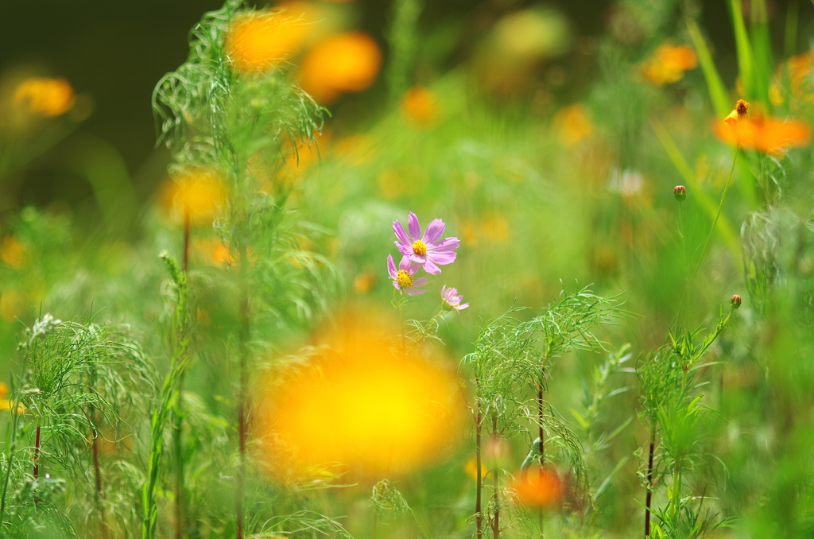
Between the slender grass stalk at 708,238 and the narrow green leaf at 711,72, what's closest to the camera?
Pretty sure it's the slender grass stalk.

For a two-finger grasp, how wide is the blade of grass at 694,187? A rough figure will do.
Around 8 mm, I'd say.

